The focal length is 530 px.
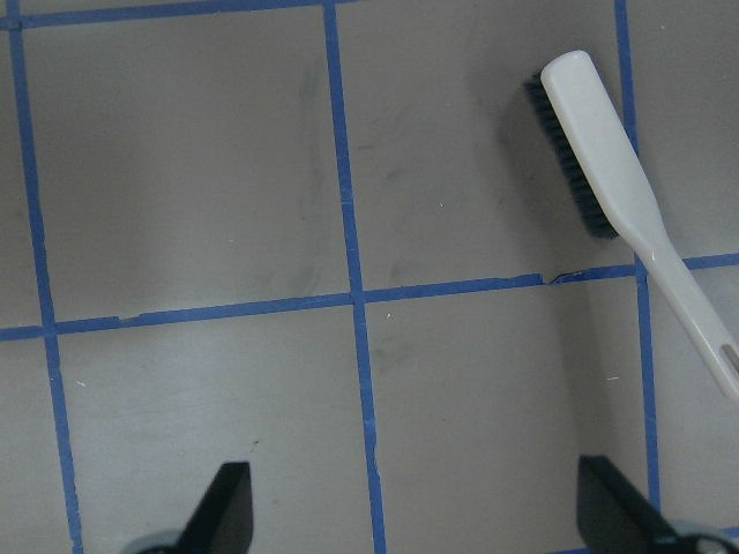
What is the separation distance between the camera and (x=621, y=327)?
1.467ft

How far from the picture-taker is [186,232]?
1.383 feet

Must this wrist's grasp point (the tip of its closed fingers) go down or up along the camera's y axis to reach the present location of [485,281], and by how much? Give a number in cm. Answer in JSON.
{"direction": "up", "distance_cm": 5.4}

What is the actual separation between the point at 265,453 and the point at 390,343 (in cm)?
13.6

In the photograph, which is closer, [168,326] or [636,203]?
[636,203]

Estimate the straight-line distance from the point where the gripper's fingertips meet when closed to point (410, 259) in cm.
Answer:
28.4

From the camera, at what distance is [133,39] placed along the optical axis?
1.345 ft

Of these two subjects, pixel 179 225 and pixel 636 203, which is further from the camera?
pixel 179 225

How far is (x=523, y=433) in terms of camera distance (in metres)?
0.45

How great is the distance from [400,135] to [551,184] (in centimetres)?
13.0

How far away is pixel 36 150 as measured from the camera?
410mm

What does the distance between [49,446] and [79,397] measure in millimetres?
47

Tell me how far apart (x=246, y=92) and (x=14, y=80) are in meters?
0.18

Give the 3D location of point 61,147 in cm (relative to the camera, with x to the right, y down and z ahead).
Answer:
(-24.3, -9.8, 41.1)

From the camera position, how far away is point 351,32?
0.42 metres

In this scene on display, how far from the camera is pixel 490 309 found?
44.0cm

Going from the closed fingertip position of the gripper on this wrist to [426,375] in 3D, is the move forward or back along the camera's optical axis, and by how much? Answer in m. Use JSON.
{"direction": "forward", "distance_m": 0.280}

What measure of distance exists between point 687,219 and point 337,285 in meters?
0.30

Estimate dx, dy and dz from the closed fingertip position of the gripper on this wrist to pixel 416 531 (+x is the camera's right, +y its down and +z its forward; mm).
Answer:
(23, 157, 288)

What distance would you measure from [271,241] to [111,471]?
0.23m

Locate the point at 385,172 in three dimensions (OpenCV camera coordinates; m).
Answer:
(0.007, -0.081, 0.428)

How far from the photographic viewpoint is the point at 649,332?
449mm

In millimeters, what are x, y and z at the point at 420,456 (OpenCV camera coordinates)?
(37, 152, 444)

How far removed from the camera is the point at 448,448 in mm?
445
